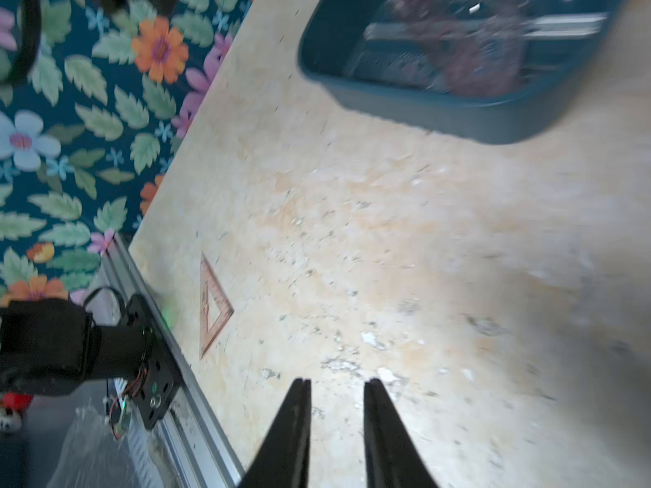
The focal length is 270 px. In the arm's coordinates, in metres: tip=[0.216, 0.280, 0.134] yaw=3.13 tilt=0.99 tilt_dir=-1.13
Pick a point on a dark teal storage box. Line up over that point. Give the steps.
Dark teal storage box: at (505, 119)
Spot straight below the gripper: (432, 376)
Error right in the image ≈ 0.075 m
Error up in the image ≈ 0.139 m
Image right, in the arm's axes = (cos(yaw), sin(yaw)) = (cos(3.13), sin(3.13)) = (-1.000, 0.012)
Image up, in the arm's axes = (-sin(yaw), cos(yaw)) = (-0.012, -1.000)
Move = error right × image right + error up × image up = 0.075 × (-1.000, 0.012) + 0.139 × (-0.012, -1.000) = (-0.077, -0.138) m
Goal = tip + move = (0.216, 0.280) + (-0.077, -0.138) = (0.139, 0.142) m
Distance to move = √((-0.077)² + (-0.138)²) = 0.158 m
Already lined up (within 0.02 m)? 0.158 ≥ 0.02, so no
